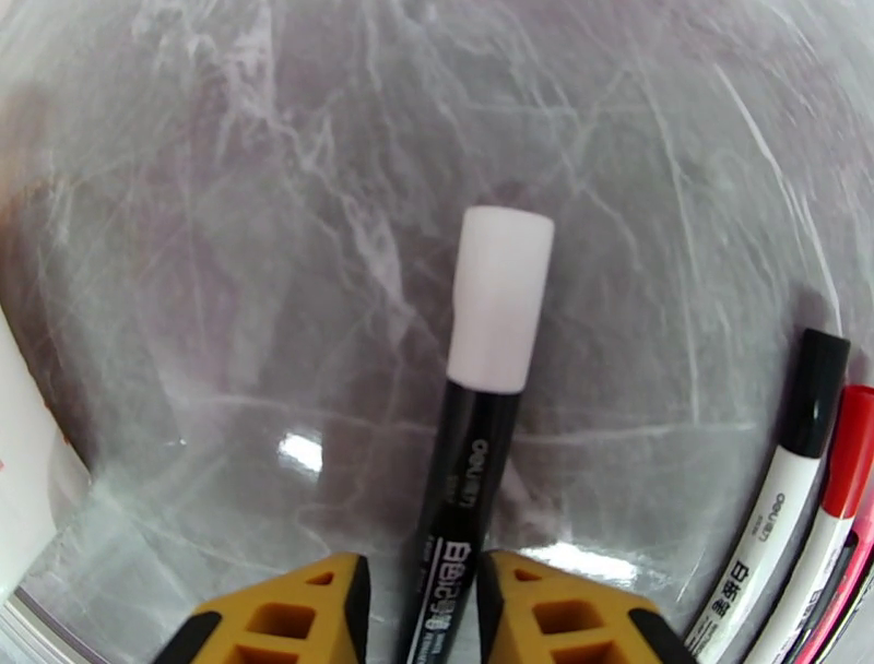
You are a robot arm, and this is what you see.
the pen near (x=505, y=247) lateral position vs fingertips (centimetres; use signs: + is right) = 1.1
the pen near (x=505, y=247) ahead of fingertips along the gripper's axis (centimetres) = 1.6
